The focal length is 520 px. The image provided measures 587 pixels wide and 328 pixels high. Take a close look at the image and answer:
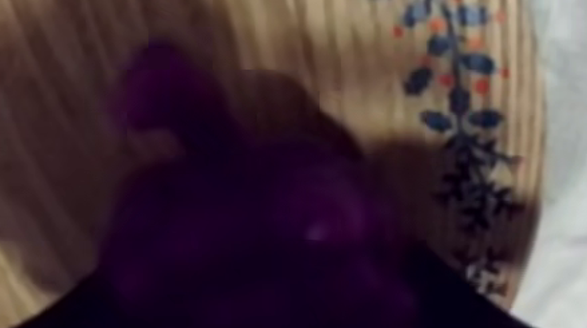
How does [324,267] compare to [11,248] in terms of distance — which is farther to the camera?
[11,248]

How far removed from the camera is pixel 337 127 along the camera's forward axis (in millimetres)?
118

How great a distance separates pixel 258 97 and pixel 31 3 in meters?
0.058

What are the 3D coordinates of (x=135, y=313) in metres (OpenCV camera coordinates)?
(-0.031, 0.029, 0.096)

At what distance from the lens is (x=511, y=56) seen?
0.106 meters

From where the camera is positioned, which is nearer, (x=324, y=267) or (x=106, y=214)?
(x=324, y=267)

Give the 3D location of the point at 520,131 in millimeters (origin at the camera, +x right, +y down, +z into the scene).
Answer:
(54, -7, 115)

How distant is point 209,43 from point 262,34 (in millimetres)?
12

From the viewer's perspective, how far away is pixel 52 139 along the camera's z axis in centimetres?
12.1

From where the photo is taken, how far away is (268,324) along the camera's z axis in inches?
3.59

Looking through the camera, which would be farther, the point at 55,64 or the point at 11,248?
the point at 11,248

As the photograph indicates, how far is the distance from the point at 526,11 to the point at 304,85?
0.172 ft

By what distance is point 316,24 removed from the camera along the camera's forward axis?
10.7 centimetres

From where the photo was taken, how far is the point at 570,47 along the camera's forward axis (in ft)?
0.390

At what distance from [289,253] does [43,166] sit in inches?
2.90

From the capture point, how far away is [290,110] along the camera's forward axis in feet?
0.385

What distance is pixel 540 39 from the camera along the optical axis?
118 mm

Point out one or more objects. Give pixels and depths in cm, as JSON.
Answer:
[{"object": "board", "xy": [2, 72], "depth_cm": 11.3}]
